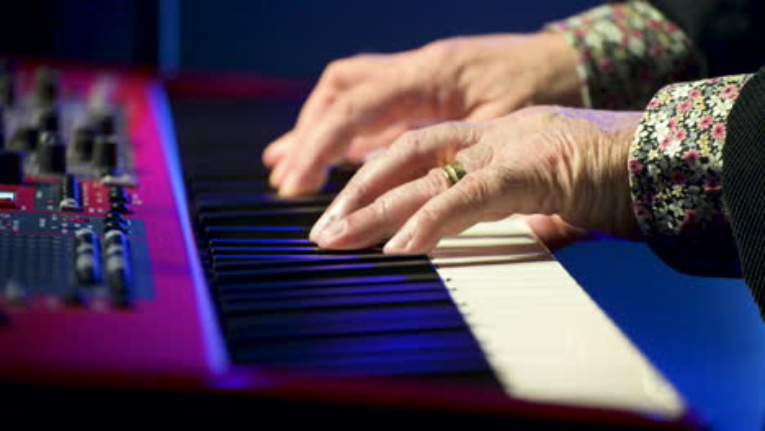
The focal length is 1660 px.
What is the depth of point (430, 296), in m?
0.713
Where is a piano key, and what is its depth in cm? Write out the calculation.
Position in the image: (394, 363)
Endpoints: (262, 363), (484, 361)
Apparent size = sqrt((484 - 262)^2 + (363 - 361)^2) = 222 px
Physical size ≈ 8.5 cm
Depth = focal length * physical size / apparent size = 1660 * 8.5 / 222 = 63.6 cm
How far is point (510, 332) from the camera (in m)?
0.673
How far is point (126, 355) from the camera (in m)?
0.606
